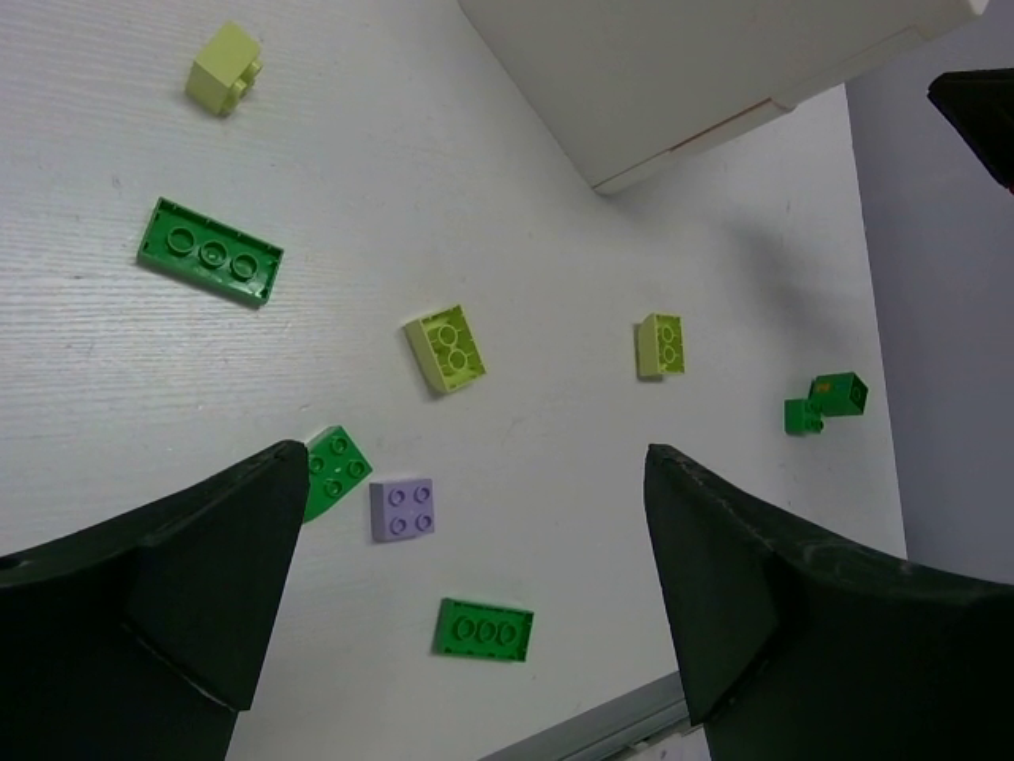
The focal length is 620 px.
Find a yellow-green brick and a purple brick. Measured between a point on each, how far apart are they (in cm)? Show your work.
Yellow-green brick: pixel (227, 67), depth ≈ 30.7 cm
Purple brick: pixel (400, 503), depth ≈ 34.8 cm
Gap across the image ≈ 23.8 cm
Depth gap = 34.8 - 30.7 = 4.1 cm
Distance = √(gap across the image² + depth gap²) = √(23.8² + 4.1²) = 24.2 cm
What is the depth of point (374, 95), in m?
0.388
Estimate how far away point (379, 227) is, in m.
0.381
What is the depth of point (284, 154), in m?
0.352
